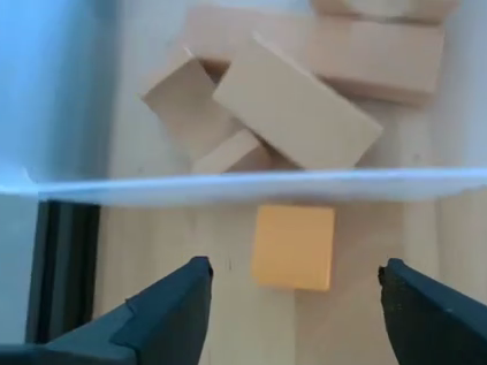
A cursor meant for the plain wood block at 372,58 was placed on the orange block at 294,236 by mistake. Which direction, as seen in this photo, corrects it: right or left?
[a] right
[b] left
a
Suppose the pale wood block at 198,122 and the orange block at 294,236 swapped spots. In the image, which side of the pale wood block at 198,122 would the orange block at 294,236 then be on: left or right?
[a] right
[b] left
b
If the pale wood block at 198,122 were moved slightly rightward in the frame, would it get farther from the plain wood block at 372,58 in the image?
[a] no
[b] yes
a
